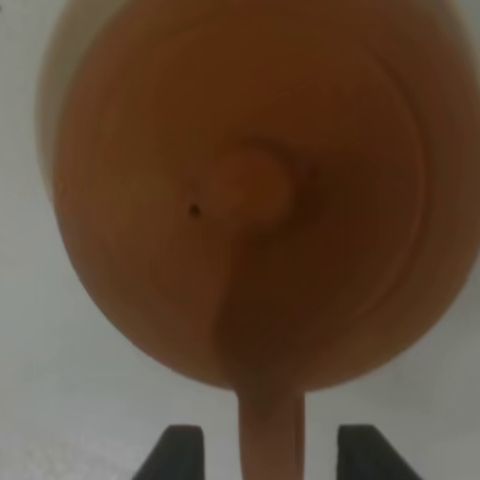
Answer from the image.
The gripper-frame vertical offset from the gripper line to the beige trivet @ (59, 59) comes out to 0.052m up.
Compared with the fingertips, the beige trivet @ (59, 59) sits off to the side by 0.050m to the left.
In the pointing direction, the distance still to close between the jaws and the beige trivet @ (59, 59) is 0.081m.
